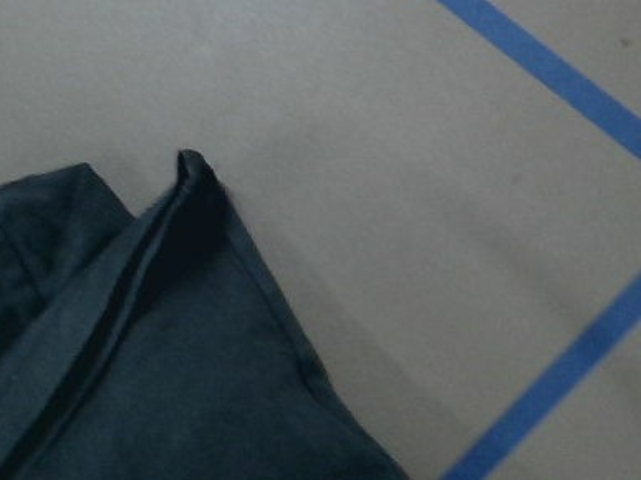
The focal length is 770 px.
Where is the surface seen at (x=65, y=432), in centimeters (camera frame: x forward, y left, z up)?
(24.7, 8.4, -6.4)

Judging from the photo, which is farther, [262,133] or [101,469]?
[262,133]

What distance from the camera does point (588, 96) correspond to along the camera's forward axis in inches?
9.81

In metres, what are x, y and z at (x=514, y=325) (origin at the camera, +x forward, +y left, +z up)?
(0.248, -0.060, -0.027)

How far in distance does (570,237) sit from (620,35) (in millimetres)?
65

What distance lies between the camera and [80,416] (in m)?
0.247

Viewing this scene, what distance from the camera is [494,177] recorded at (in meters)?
0.252

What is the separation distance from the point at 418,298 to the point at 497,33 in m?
0.090

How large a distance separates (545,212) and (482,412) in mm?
66

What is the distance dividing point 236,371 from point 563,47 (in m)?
0.147

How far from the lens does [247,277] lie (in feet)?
0.843

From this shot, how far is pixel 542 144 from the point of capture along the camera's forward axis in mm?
250

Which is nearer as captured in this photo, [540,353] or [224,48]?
[540,353]

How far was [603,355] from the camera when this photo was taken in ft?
0.800

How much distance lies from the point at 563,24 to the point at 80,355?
0.621 feet

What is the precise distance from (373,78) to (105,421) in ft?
0.472

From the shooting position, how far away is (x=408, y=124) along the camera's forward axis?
25.7 cm

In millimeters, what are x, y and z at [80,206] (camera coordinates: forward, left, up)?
(261, 84, 12)

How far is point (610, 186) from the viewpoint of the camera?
0.247 metres

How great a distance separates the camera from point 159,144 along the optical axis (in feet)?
0.882
